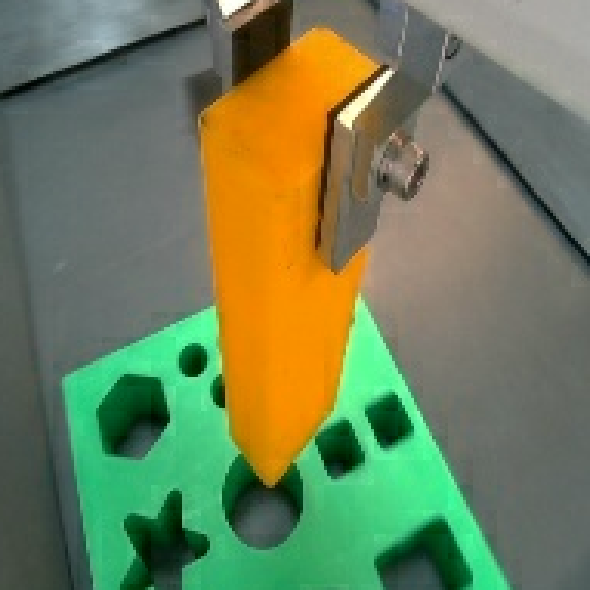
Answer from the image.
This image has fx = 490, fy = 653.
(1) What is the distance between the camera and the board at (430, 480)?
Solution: The depth is 12.8 inches.
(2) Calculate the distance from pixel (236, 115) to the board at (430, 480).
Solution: They're about 10.2 inches apart.
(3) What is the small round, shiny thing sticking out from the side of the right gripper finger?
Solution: A bolt or screw head.
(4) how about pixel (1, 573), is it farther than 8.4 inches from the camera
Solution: yes
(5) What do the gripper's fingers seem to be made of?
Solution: They seem to be made of shiny metal.
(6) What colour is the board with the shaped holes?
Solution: Bright green.
